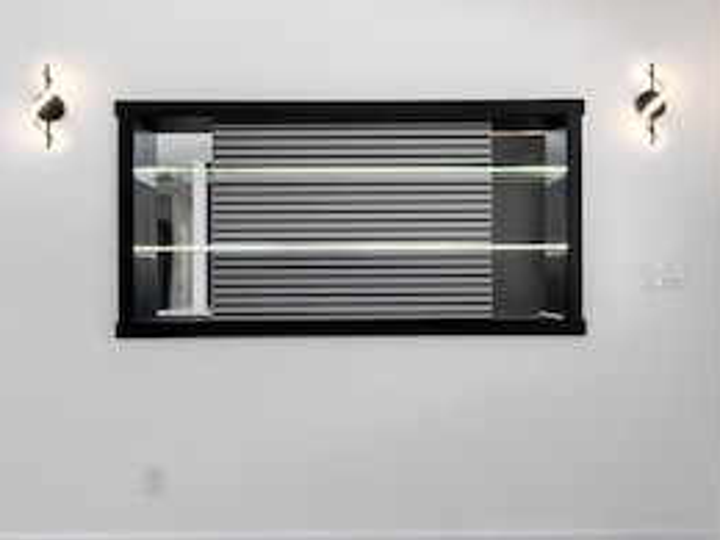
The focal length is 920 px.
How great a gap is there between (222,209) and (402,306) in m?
0.86

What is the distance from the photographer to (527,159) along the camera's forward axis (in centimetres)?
395

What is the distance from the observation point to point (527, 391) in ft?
12.5

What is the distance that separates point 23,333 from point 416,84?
1.93 m

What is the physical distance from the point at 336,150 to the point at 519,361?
1.16 meters

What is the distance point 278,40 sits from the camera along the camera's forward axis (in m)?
3.84

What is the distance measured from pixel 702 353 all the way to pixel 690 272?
0.34 m

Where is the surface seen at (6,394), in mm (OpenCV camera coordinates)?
(-1460, 517, 3779)

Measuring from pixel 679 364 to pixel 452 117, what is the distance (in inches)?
54.7

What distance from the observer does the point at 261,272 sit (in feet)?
12.7

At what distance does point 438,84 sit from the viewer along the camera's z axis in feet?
12.6

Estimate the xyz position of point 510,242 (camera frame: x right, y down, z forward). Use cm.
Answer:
(64, -12, 394)

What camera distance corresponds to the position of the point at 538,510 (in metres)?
3.79

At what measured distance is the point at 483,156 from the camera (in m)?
3.90

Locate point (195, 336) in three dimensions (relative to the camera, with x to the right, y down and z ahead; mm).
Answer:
(-679, 276, 3780)

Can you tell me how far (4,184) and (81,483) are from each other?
1.28 metres

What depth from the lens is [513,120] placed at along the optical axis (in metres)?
3.87

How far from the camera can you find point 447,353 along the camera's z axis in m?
3.80
